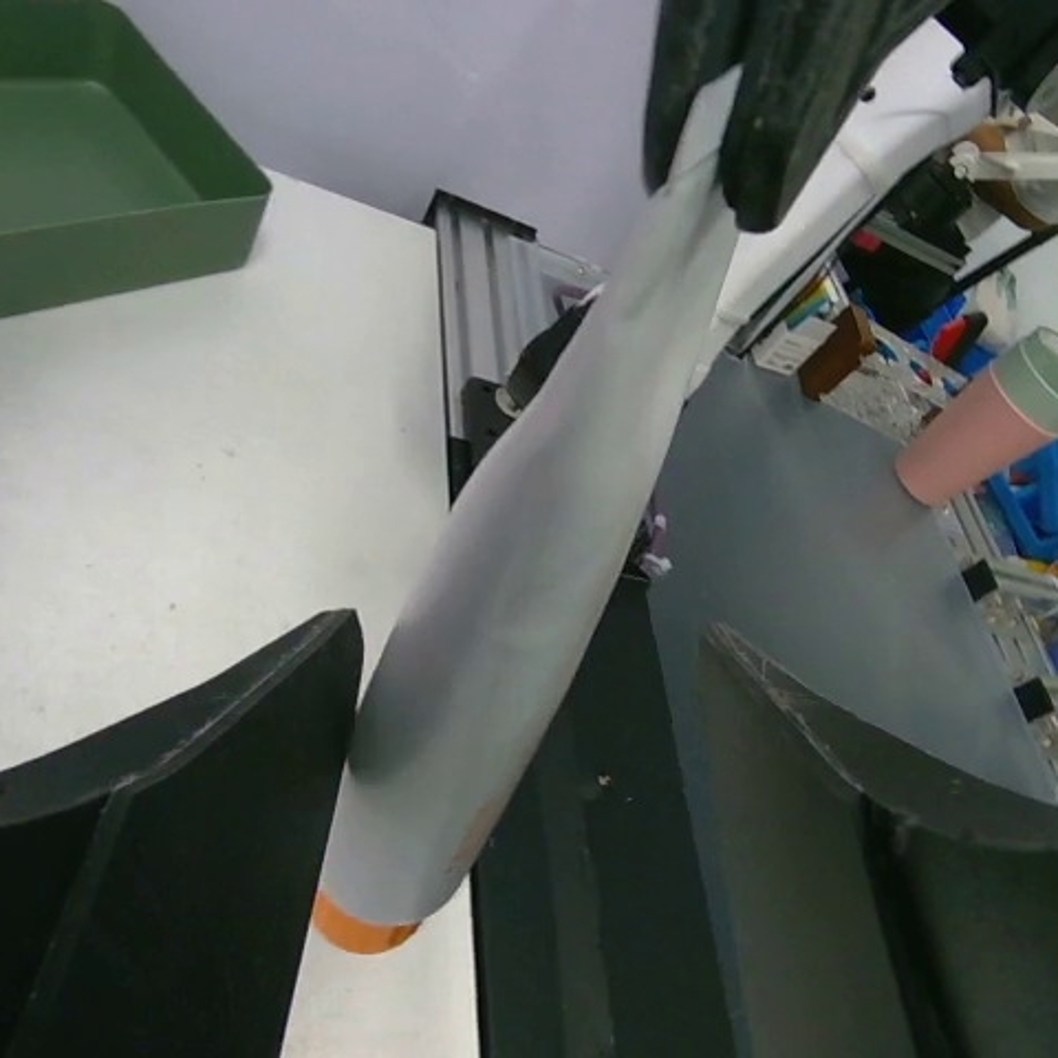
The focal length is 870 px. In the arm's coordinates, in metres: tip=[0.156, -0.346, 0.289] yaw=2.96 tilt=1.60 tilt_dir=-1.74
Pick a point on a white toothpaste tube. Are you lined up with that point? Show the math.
White toothpaste tube: pixel (536, 552)
Spot straight below the gripper: (212, 989)
Gap right in the picture ≈ -0.017 m (measured parallel to the ground, though from here the point appears right of the landing spot)
Gap up in the picture ≈ -0.018 m (measured parallel to the ground, though from here the point appears above the landing spot)
Picture right, in the arm's axes = (cos(yaw), sin(yaw)) = (cos(2.96), sin(2.96)) = (-0.984, 0.181)
Picture up, in the arm's axes = (-sin(yaw), cos(yaw)) = (-0.181, -0.984)
Move = gap right * picture right + gap up * picture up = -0.017 * (-0.984, 0.181) + (-0.018) * (-0.181, -0.984) = (0.020, 0.015) m
Target = tip + move = (0.156, -0.346) + (0.020, 0.015) = (0.176, -0.331) m
Length of the move = sqrt(0.020^2 + 0.015^2) = 0.025 m
Lined up (within 0.02 m)? 0.025 >= 0.02, so no
